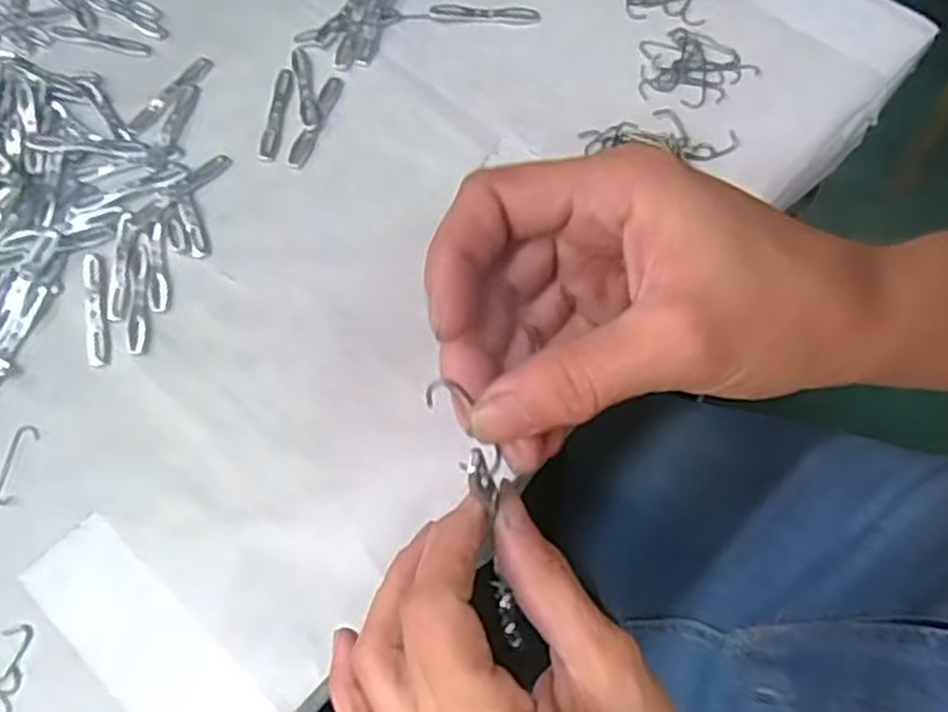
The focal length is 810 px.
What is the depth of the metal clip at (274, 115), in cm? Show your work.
Endpoints: (288, 68), (265, 161)
Physical span ~ 5.8 cm
Span in pixels = sqrt((288 - 265)**2 + (161 - 68)**2) = 96 px
Distance = focal length * physical span / span in pixels = 810 * 5.8 / 96 = 48.9 cm
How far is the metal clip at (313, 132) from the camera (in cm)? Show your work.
Endpoints: (338, 77), (293, 167)
Physical span ~ 6.1 cm
Span in pixels = sqrt((338 - 293)**2 + (167 - 77)**2) = 101 px
Distance = focal length * physical span / span in pixels = 810 * 6.1 / 101 = 48.9 cm
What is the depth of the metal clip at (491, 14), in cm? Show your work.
Endpoints: (428, 12), (540, 16)
Physical span ~ 7.2 cm
Span in pixels = sqrt((540 - 428)**2 + (16 - 12)**2) = 112 px
Distance = focal length * physical span / span in pixels = 810 * 7.2 / 112 = 52.1 cm
